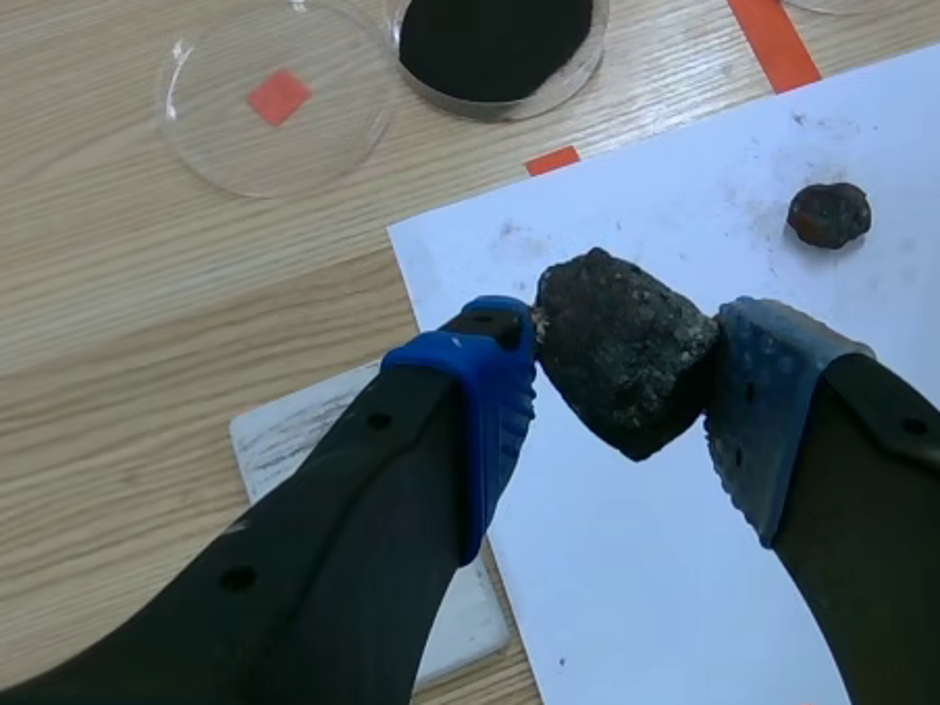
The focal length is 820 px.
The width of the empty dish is 92 millimetres.
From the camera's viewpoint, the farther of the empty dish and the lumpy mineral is the empty dish.
